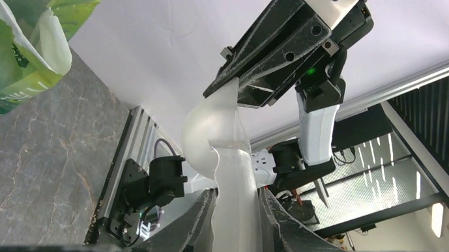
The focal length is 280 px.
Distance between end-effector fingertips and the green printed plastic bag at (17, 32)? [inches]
I estimate 9.6 inches.

